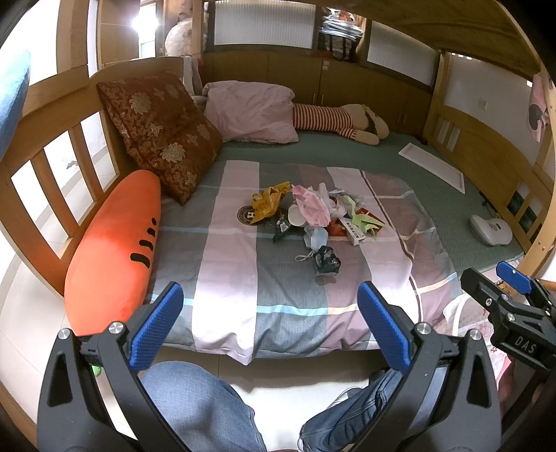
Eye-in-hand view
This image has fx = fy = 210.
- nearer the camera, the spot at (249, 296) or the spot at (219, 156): The spot at (249, 296)
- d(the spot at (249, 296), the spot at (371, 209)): 0.489m
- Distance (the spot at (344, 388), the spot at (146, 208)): 0.822m
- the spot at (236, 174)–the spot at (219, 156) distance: 0.171m
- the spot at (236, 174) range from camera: 0.750m
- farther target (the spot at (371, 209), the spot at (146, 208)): The spot at (371, 209)
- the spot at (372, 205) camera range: 0.671m
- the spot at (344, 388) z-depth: 0.541m
